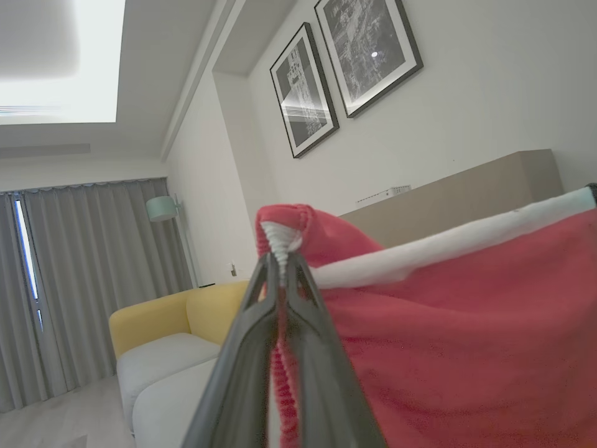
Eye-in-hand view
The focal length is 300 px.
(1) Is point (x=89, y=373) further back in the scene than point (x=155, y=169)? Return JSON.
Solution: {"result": false}
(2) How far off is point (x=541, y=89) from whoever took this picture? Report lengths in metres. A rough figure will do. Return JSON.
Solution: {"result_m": 1.0}
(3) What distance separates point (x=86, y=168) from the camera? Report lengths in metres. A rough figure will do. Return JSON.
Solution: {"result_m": 3.1}
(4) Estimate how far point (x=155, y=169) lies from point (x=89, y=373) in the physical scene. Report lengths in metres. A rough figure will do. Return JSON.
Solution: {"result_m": 2.3}
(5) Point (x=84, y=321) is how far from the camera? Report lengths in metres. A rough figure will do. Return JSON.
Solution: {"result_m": 2.8}
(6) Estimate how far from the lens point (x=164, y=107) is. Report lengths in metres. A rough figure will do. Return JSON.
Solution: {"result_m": 2.7}
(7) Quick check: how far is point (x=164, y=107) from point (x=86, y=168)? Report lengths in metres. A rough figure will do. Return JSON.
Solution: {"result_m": 1.2}
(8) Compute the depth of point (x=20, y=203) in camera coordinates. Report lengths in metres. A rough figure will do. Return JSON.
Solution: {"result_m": 2.8}
